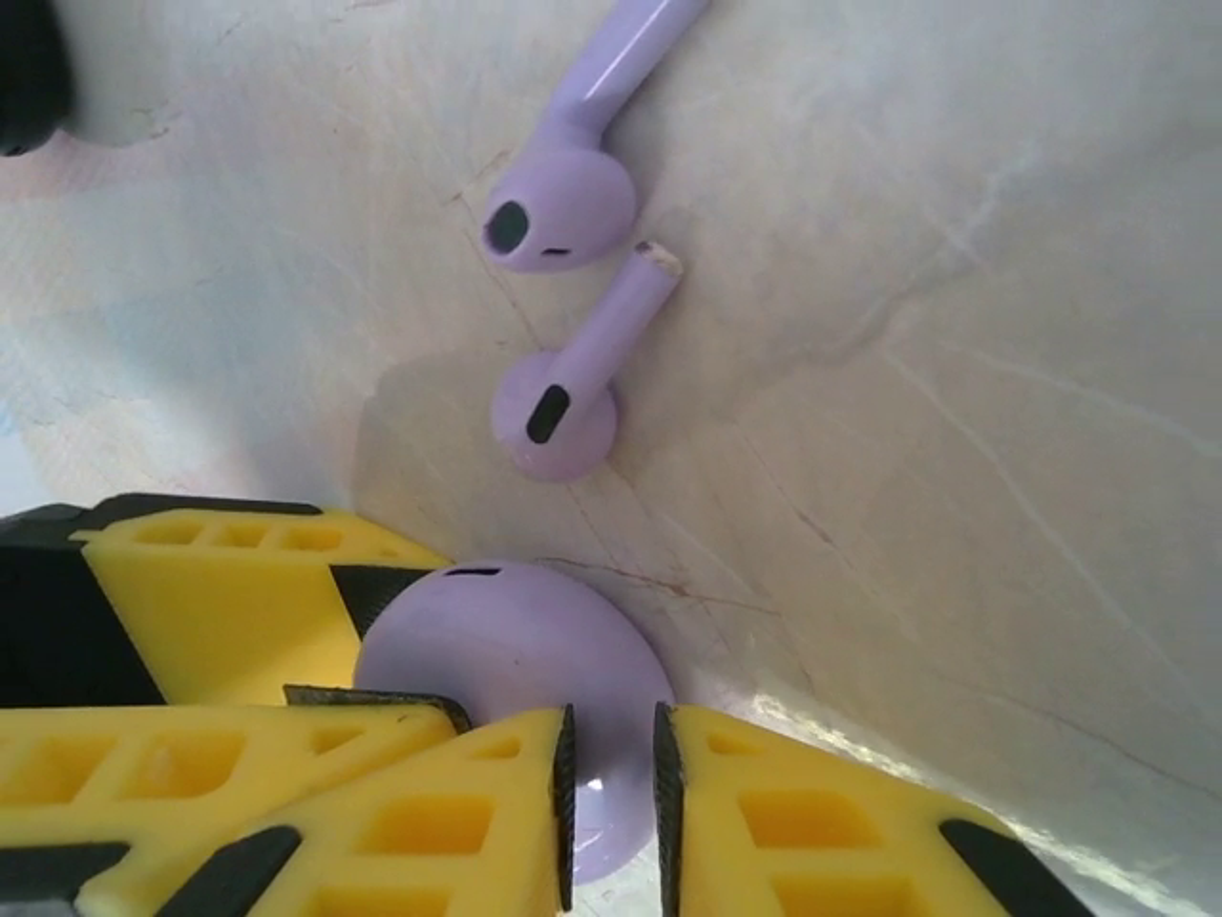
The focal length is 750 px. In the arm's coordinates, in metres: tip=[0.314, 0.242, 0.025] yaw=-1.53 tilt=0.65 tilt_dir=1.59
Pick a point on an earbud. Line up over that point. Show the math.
Earbud: at (562, 209)
Spot straight below the gripper: (624, 733)
Error right in the picture: about -0.005 m
Error up in the picture: about 0.062 m
Picture right, in the arm's axes = (cos(yaw), sin(yaw)) = (cos(-1.53), sin(-1.53)) = (0.041, -0.999)
Picture up, in the arm's axes = (-sin(yaw), cos(yaw)) = (0.999, 0.041)
Move = error right * picture right + error up * picture up = -0.005 * (0.041, -0.999) + 0.062 * (0.999, 0.041) = (0.062, 0.008) m
Target = tip + move = (0.314, 0.242) + (0.062, 0.008) = (0.376, 0.250) m
Distance to move = sqrt(0.062^2 + 0.008^2) = 0.063 m
Lined up before the move (within 0.02 m)? 0.063 >= 0.02, so no
